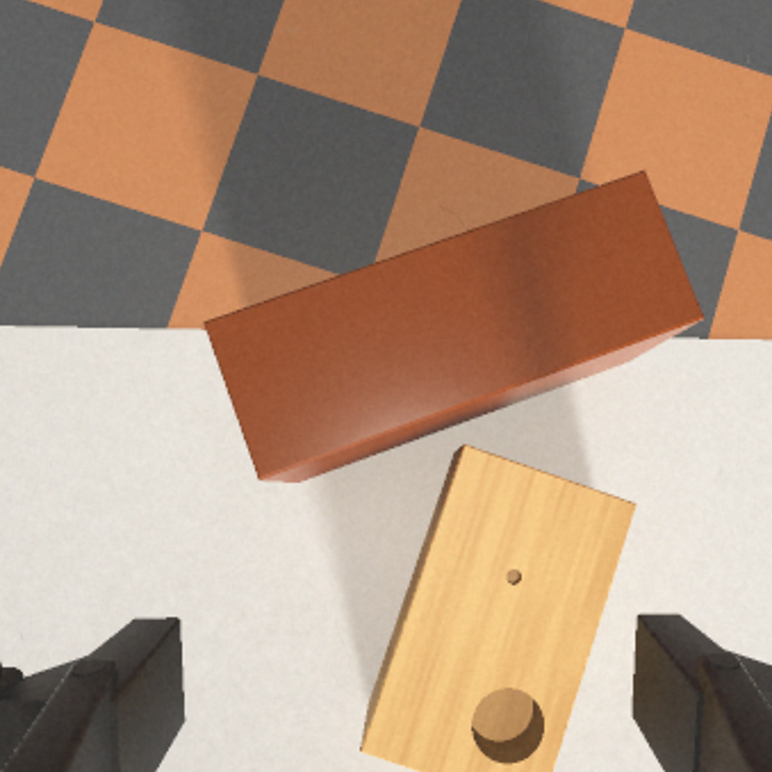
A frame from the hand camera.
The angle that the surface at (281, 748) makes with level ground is 0 deg.
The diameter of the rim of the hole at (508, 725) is 0.019 metres.
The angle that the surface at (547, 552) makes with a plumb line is 90 deg.
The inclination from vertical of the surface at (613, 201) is 90 deg.
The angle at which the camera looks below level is 81 deg.
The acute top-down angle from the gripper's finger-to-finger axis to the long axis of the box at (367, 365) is 20 deg.
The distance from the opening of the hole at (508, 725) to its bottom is 0.016 metres.
